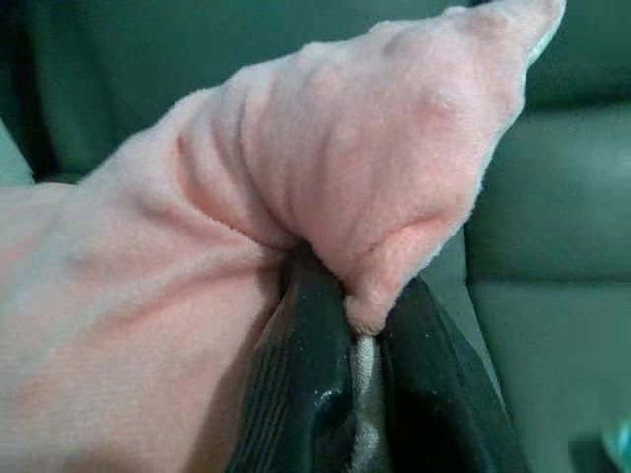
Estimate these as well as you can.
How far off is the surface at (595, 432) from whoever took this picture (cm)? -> 39.1cm
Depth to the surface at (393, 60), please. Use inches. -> 3.1in
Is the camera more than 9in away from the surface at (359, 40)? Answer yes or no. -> no
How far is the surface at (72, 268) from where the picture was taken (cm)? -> 9.0cm
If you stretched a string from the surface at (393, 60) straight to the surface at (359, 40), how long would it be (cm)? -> 1.7cm
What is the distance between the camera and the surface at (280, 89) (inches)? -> 3.6in
